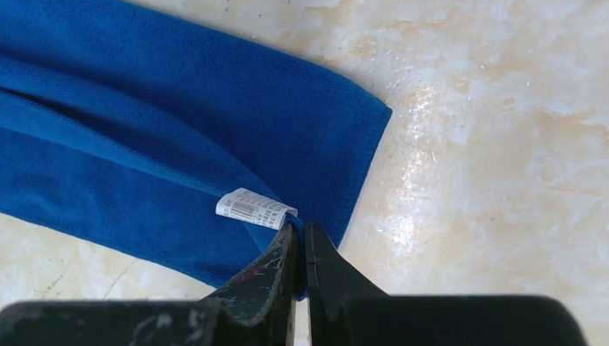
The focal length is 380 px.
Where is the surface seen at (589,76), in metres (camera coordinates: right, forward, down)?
(0.159, 0.206, -0.054)

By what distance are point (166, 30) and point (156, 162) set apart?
0.077 metres

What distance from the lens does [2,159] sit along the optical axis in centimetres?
25.3

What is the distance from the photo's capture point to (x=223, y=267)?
257 mm

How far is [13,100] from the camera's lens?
0.232 metres

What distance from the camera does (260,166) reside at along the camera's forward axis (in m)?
0.236

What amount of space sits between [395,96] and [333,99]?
0.037 m

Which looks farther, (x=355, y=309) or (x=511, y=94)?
(x=511, y=94)

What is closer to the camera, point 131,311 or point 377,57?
point 131,311

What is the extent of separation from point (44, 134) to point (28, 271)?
4.39 inches

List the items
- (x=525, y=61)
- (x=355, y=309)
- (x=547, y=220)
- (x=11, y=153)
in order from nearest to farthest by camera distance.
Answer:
(x=355, y=309)
(x=525, y=61)
(x=547, y=220)
(x=11, y=153)

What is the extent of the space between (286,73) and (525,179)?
0.515ft

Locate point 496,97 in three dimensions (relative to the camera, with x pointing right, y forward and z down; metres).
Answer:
(0.111, 0.215, -0.043)

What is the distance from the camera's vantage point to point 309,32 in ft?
0.710

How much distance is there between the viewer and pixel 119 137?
23.4 cm

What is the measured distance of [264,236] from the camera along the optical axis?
23.0 cm

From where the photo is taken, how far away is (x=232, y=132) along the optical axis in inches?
9.17

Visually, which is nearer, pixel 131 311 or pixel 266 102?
pixel 131 311

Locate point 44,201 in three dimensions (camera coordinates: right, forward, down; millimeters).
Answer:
(-174, 257, 19)

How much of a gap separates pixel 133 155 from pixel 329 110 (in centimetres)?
12.3

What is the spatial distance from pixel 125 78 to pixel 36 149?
79mm

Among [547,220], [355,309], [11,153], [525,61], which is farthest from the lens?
[11,153]

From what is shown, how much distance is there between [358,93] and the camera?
0.219 meters
